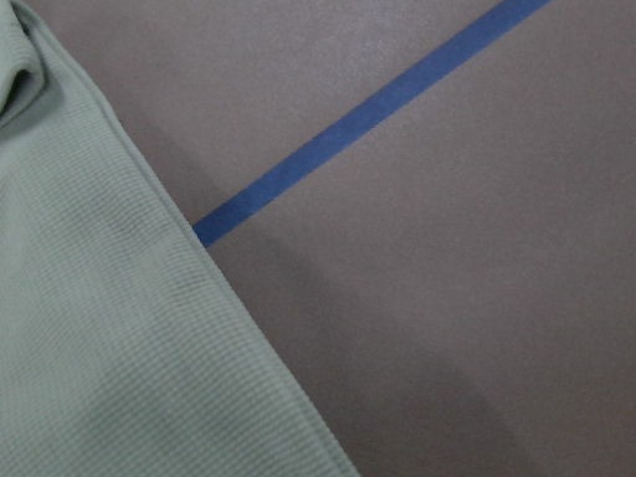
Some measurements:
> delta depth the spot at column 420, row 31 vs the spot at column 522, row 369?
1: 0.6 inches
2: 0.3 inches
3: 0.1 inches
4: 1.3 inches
4
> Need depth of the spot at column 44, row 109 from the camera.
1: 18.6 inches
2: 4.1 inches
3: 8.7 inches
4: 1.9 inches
3
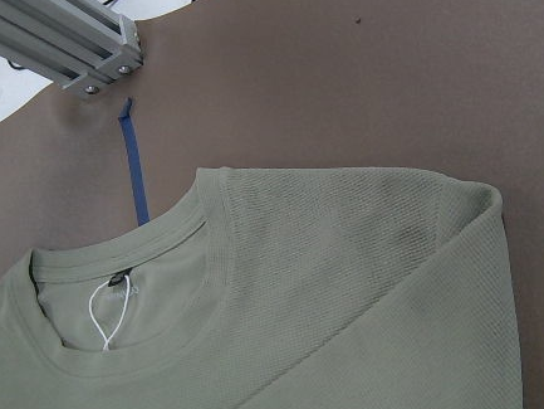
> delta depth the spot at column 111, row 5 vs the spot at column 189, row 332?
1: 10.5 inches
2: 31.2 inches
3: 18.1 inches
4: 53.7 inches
1
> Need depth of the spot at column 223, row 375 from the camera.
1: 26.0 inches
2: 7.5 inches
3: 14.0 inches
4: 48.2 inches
3
